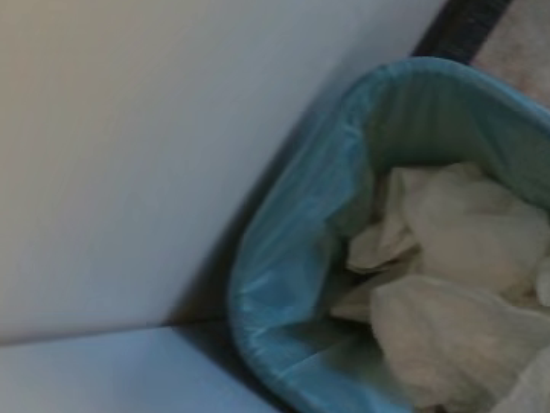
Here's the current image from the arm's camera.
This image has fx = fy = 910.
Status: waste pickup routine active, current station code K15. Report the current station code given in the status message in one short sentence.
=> The current station code is K15.
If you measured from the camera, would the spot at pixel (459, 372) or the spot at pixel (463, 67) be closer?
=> The spot at pixel (463, 67)
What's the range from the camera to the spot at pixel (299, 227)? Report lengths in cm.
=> 75.4 centimetres
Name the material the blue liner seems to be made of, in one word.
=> Plastic
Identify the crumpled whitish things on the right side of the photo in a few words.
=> Used tissues or paper towels
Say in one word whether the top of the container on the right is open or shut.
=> Open
